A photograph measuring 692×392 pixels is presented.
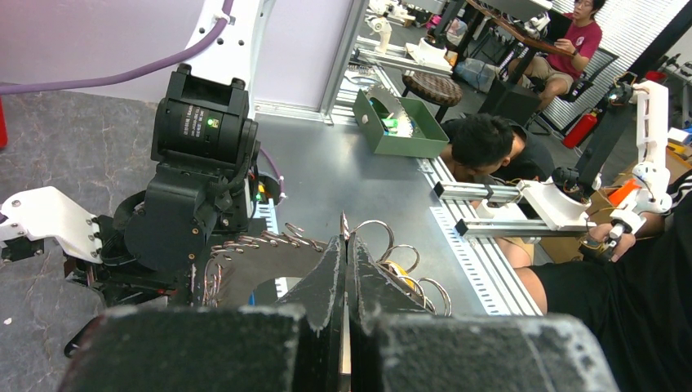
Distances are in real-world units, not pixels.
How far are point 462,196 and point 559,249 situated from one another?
5.261ft

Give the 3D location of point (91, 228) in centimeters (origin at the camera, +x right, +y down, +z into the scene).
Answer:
(-23.6, 2.9, 31.6)

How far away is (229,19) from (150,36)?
0.477 meters

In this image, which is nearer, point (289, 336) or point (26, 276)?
point (289, 336)

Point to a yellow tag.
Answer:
(397, 268)

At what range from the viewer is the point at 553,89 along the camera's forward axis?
325.3 cm

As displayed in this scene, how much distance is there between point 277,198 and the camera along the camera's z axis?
2.073 feet

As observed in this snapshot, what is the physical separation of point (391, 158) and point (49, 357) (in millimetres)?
692

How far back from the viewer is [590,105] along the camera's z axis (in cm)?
369.1

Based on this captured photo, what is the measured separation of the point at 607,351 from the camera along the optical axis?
76.7cm

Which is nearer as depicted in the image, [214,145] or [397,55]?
[214,145]

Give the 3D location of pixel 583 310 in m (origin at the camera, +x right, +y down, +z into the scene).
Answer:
(0.514, 0.252, 0.773)

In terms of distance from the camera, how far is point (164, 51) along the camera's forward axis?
693 mm

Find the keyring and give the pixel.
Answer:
(246, 243)

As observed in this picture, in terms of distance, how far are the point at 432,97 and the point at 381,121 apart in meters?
0.953

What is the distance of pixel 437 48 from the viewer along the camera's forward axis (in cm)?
140.8

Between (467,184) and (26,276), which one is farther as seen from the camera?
(467,184)

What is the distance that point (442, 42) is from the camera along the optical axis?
4.646 feet

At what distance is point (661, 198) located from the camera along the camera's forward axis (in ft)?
2.401
